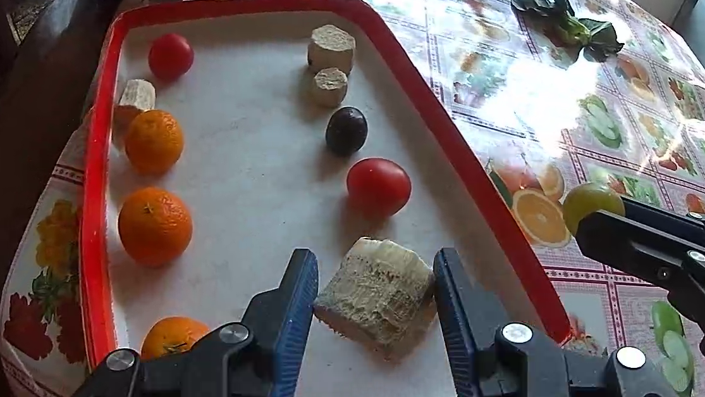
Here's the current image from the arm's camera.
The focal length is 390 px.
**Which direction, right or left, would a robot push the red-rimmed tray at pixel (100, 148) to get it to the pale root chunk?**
Right.

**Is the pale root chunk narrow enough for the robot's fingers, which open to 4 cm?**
Yes.

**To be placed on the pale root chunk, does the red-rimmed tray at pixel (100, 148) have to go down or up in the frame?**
Down.

